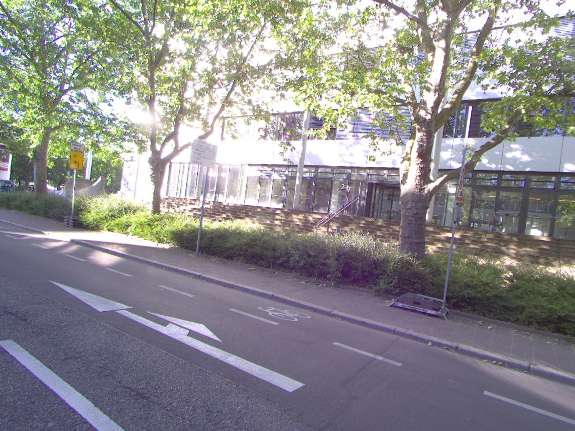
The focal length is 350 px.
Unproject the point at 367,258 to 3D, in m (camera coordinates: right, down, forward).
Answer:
(1.97, 1.02, 8.57)

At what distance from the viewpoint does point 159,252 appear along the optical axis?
11.5 metres

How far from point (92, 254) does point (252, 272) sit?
15.2ft

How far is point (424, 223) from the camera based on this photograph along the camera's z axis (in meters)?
8.52

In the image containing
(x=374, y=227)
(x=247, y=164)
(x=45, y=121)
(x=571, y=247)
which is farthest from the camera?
(x=247, y=164)

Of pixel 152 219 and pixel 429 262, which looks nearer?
pixel 429 262

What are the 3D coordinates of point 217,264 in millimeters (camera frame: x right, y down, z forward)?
(-1999, 1386, 10336)

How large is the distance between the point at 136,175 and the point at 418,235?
26198mm

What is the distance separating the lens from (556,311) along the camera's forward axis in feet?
21.0

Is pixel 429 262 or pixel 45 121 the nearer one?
pixel 429 262

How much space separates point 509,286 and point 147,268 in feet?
28.3

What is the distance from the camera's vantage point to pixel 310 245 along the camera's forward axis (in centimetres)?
996

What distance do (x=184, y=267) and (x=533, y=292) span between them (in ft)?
26.9

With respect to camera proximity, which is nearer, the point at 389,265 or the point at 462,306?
the point at 462,306

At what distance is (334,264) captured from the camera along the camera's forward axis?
8.52 m

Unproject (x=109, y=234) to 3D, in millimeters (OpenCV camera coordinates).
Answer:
(-7163, 733, 14605)

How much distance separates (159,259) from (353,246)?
5.55 meters

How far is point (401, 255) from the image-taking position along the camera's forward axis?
8.40 metres

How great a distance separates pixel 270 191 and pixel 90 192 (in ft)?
39.4

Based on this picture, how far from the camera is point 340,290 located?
27.5 feet

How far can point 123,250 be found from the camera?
1115 centimetres

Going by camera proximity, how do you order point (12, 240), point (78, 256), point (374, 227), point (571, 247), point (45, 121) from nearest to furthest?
point (78, 256) < point (12, 240) < point (571, 247) < point (374, 227) < point (45, 121)

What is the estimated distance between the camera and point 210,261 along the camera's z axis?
35.6 feet
